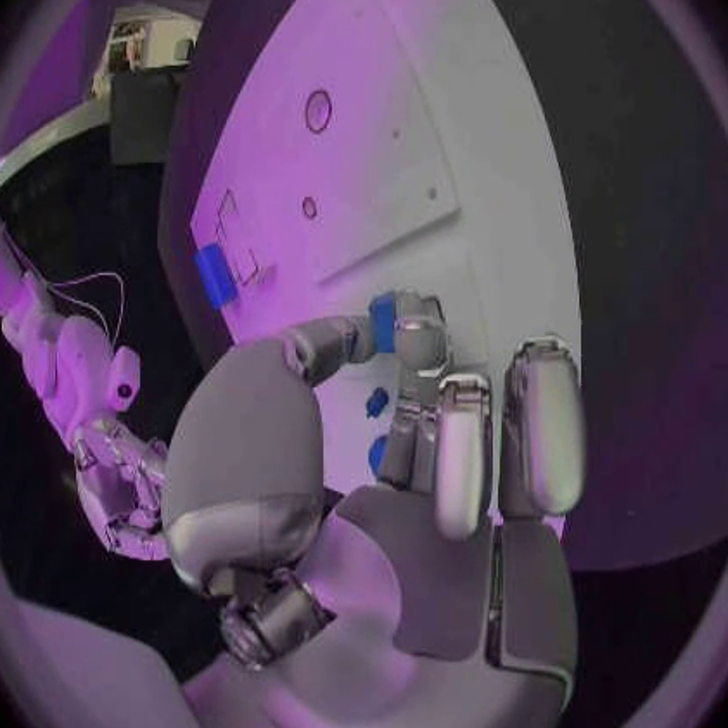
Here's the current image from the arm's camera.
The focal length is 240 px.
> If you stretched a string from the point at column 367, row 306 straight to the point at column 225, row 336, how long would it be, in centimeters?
They're about 30.9 centimeters apart.
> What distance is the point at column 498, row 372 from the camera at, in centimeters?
12.2 centimeters, roughly.
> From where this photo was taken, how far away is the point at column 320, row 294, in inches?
Maybe 7.0 inches.
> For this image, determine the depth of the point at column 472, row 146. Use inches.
3.3 inches, roughly.
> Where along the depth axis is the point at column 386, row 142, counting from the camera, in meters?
0.100 meters from the camera.
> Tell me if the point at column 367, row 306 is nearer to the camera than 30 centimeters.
Yes
